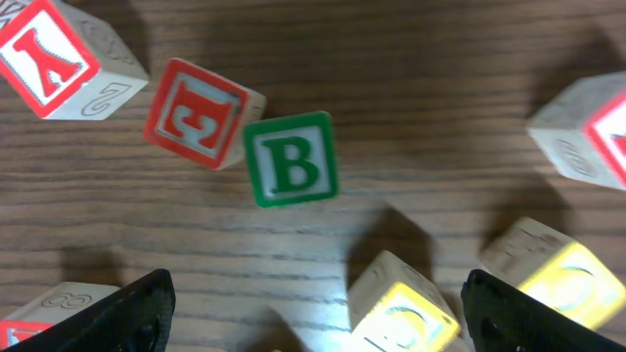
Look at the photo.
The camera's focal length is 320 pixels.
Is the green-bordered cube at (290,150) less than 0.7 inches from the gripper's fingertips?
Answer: No.
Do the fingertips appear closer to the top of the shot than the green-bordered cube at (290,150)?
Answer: No.
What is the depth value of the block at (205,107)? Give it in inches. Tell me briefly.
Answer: It's roughly 4.2 inches from the lens.
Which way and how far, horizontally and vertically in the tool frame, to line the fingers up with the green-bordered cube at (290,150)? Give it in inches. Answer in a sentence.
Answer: Move the gripper 0.3 inches to the left and 1.3 inches up.
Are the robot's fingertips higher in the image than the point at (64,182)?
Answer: No.
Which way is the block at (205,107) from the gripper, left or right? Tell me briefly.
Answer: Left.
